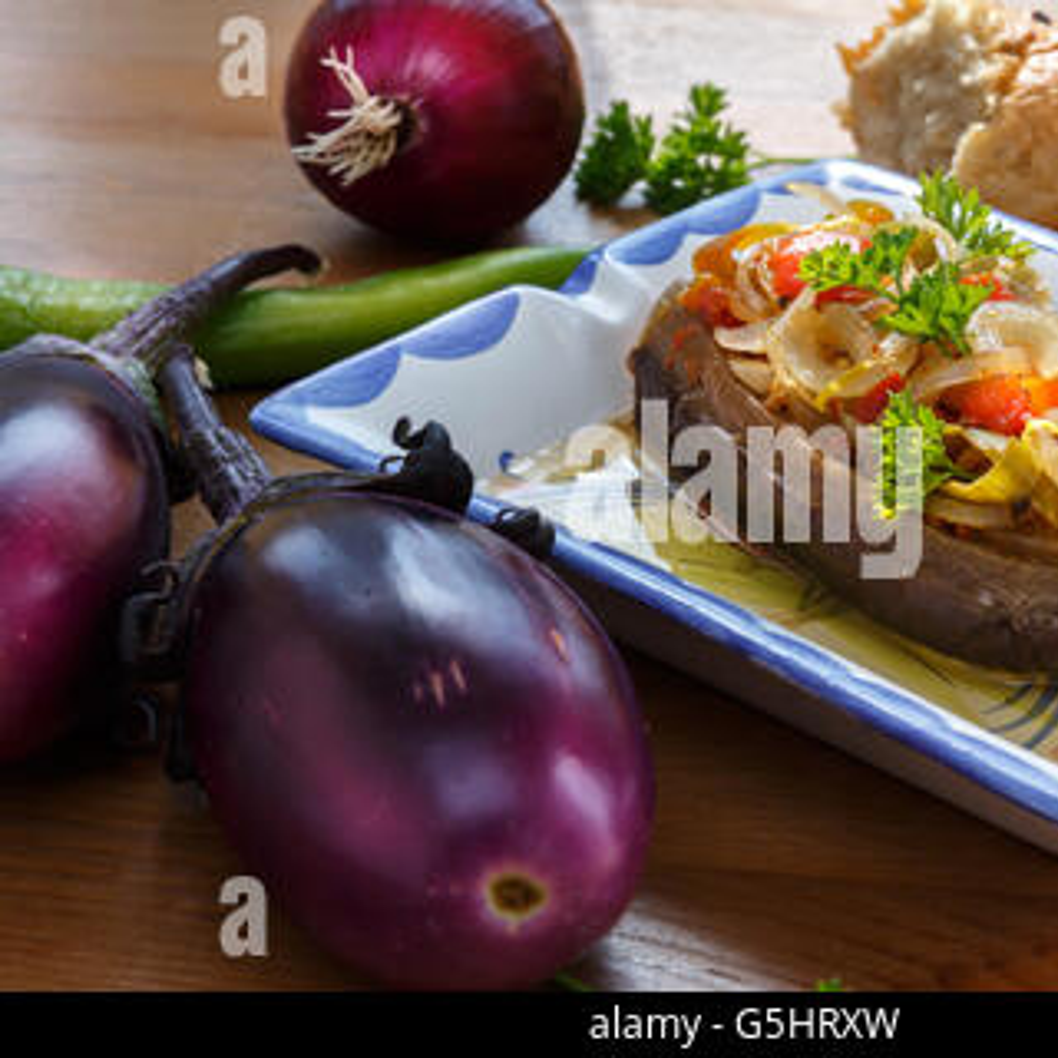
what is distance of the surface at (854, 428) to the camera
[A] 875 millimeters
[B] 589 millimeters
[B] 589 millimeters
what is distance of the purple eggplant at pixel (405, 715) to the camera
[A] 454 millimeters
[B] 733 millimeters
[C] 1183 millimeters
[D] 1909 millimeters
[A] 454 millimeters
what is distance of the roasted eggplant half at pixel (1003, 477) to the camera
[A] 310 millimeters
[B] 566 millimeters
[B] 566 millimeters
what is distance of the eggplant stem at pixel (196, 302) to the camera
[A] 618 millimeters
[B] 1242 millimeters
[A] 618 millimeters
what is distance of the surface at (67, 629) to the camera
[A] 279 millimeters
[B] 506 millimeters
[B] 506 millimeters
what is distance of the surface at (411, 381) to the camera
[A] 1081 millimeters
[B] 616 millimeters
[B] 616 millimeters
